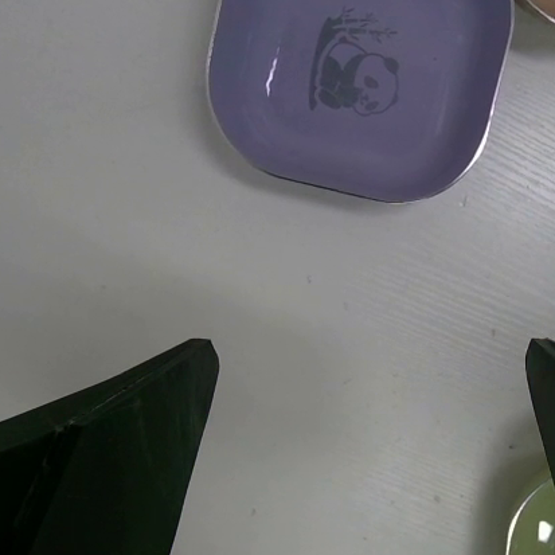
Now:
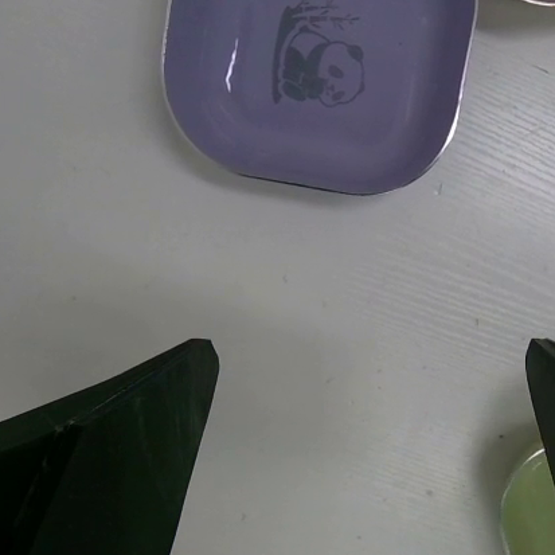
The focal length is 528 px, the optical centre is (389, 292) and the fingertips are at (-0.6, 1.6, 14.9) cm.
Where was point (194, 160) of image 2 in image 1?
[229, 159]
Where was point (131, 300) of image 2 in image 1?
[150, 294]
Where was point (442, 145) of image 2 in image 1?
[471, 159]
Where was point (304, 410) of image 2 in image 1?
[314, 409]
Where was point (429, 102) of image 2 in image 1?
[460, 117]
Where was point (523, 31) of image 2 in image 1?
[554, 53]
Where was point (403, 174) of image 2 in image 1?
[431, 184]
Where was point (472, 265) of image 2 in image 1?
[492, 277]
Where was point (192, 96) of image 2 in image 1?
[233, 97]
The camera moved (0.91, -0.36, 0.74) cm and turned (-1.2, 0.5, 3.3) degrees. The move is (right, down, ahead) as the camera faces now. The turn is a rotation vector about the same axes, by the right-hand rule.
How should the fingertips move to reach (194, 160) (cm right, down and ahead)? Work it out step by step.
In image 1: (229, 159)
Lens distortion: small
Corrected for the turn = (229, 159) rotated by (1.2, -0.5, -3.3) degrees = (215, 156)
Shift in x = 215 − 194 = 21 px
Pixels from centre = 215 − 389 = -174 px
Depth = (focal length × move right − pixels from centre × move ahead) ÷ shift = (528 × 0.91 − (-174) × 0.74) ÷ 21 = (480.48 − (-128.76)) ÷ 21 = 609.24 ÷ 21 = 29.0 cm
Right of the camera = (x − centre x) × depth ÷ focal length = (194 − 389) × 29.0 ÷ 528 = -10.7 cm
Down from the camera = (y − centre y) × depth ÷ focal length = (160 − 292) × 29.0 ÷ 528 = -7.2 cm
Offset = (right, down, depth) − fingertips = (-10.7, -7.2, 29.0) − (-0.6, 1.6, 14.9) = (-10.1, -8.8, 14.1) cm
Would the fingertips close on that exact spot? no
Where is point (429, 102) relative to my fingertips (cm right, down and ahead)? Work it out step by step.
In image 1: (460, 117)
Lens distortion: small
Corrected for the turn = (460, 117) rotated by (1.2, -0.5, -3.3) degrees = (445, 101)
Shift in x = 445 − 429 = 16 px
Pixels from centre = 445 − 389 = 56 px
Depth = (focal length × move right − pixels from centre × move ahead) ÷ shift = (528 × 0.91 − 56 × 0.74) ÷ 16 = (480.48 − 41.44) ÷ 16 = 439.04 ÷ 16 = 27.4 cm
Right of the camera = (x − centre x) × depth ÷ focal length = (429 − 389) × 27.4 ÷ 528 = 2.1 cm
Down from the camera = (y − centre y) × depth ÷ focal length = (102 − 292) × 27.4 ÷ 528 = -9.9 cm
Offset = (right, down, depth) − fingertips = (2.1, -9.9, 27.4) − (-0.6, 1.6, 14.9) = (2.7, -11.5, 12.5) cm
Would the fingertips close on that exact spot? no
